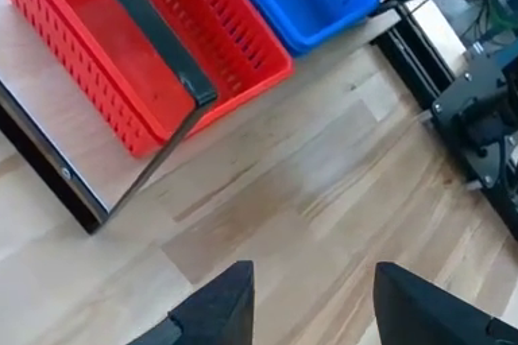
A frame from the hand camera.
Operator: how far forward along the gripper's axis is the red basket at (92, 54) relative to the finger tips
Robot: 5.3 inches
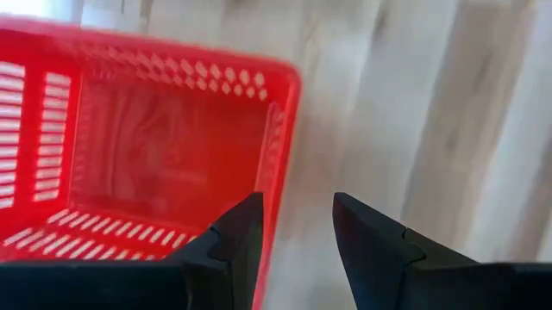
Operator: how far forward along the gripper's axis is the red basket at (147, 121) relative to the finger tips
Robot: 3.1 inches
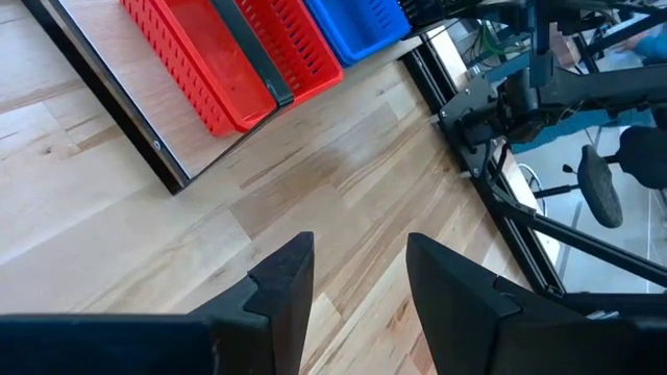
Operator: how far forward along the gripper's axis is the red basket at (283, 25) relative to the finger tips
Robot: 8.7 inches
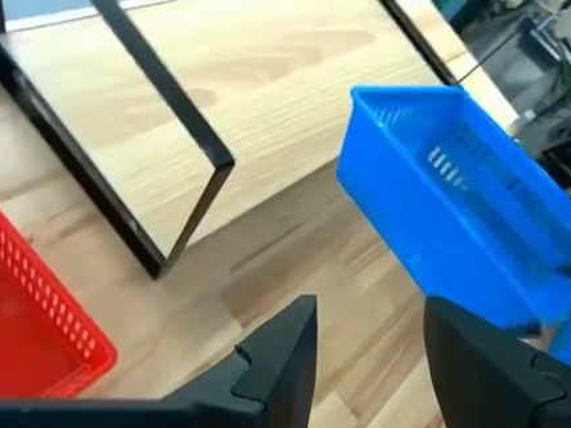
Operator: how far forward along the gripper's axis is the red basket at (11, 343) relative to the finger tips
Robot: 5.5 inches
